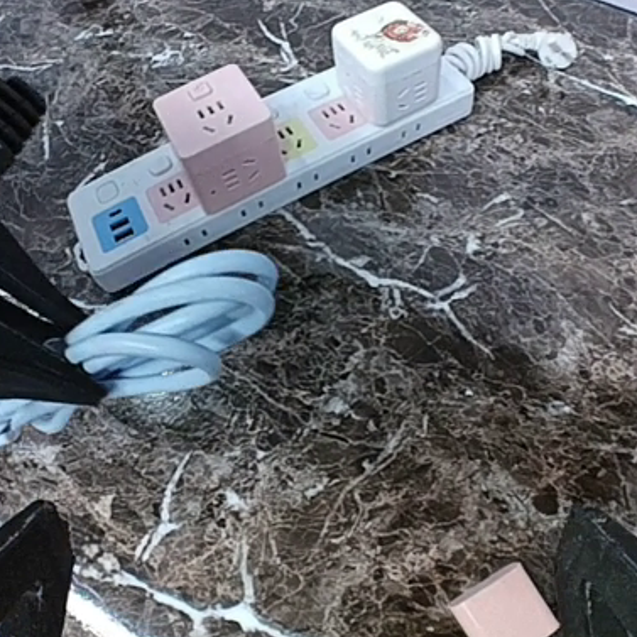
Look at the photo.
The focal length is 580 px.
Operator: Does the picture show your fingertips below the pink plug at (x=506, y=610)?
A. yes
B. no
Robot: B.
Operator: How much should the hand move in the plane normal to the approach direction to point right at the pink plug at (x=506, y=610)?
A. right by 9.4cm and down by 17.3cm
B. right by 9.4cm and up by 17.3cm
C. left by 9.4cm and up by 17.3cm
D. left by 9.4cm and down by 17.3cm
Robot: A.
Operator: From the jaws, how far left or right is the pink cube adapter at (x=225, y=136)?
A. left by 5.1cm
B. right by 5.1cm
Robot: A.
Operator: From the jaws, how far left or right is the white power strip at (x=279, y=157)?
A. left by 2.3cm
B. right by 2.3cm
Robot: A.
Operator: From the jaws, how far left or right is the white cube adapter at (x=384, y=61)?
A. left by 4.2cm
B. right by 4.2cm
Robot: B.
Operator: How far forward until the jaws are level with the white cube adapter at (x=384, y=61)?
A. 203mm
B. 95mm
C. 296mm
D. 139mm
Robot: C.
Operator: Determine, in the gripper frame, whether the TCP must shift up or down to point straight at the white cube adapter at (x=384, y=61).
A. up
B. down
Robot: A.
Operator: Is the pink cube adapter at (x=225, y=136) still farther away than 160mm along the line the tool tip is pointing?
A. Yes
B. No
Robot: A.
